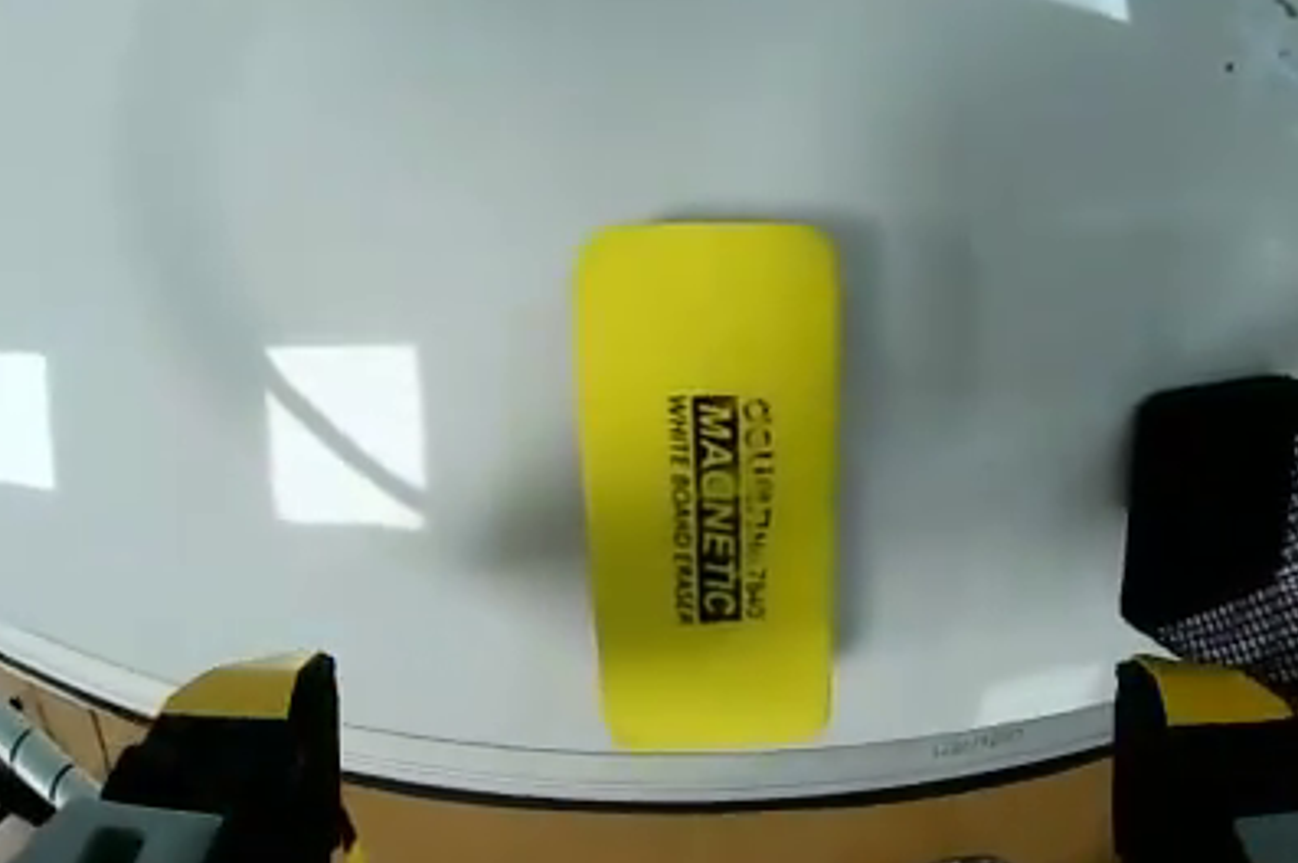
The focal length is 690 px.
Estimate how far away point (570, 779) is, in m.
0.159
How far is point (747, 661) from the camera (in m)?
0.133
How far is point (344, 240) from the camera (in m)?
0.141
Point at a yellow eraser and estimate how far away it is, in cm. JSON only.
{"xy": [704, 315], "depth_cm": 12.7}
